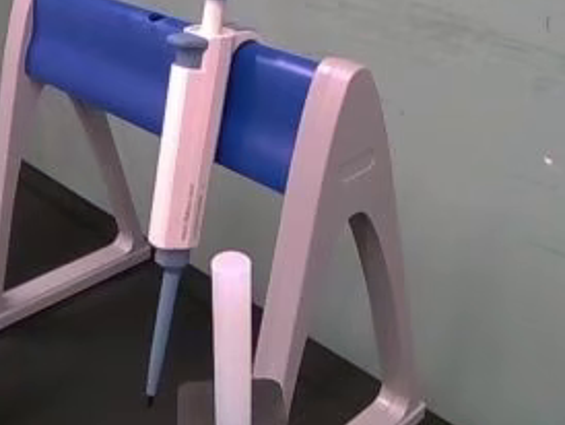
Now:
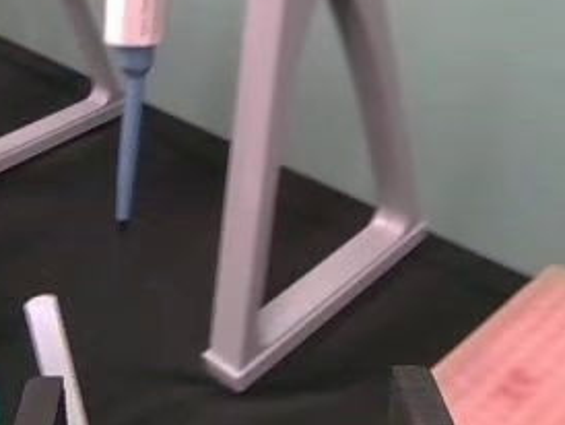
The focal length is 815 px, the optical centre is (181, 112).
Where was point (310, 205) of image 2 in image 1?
[316, 372]
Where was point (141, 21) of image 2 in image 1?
[182, 228]
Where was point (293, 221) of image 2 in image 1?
[303, 390]
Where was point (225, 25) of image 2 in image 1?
hidden
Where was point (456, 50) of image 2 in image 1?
[458, 211]
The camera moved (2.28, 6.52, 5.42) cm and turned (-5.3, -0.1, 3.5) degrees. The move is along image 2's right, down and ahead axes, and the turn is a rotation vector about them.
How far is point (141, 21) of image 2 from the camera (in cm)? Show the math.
Match in image 1: (182, 228)
Lens distortion: small
With the camera's turn undone = (182, 228) rotated by (5.3, 0.1, -3.5) degrees = (188, 152)
Parallax in y = 152 - 21 = 131 px
Pixels from centre = 152 - 112 = 40 px
Depth = (focal length × move down - pixels from centre × move ahead) / parallax = (815 × 6.52 - 40 × 5.42) / 131 = (5313.8 - 216.8) / 131 = 5097 / 131 = 38.9 cm
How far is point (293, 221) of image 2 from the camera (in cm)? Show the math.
Match in image 1: (303, 390)
Lens distortion: small
With the camera's turn undone = (303, 390) rotated by (5.3, 0.1, -3.5) degrees = (315, 301)
Parallax in y = 301 - 221 = 80 px
Pixels from centre = 301 - 112 = 189 px
Depth = (focal length × move down - pixels from centre × move ahead) / parallax = (815 × 6.52 - 189 × 5.42) / 80 = (5313.8 - 1024.38) / 80 = 4289.42 / 80 = 53.6 cm
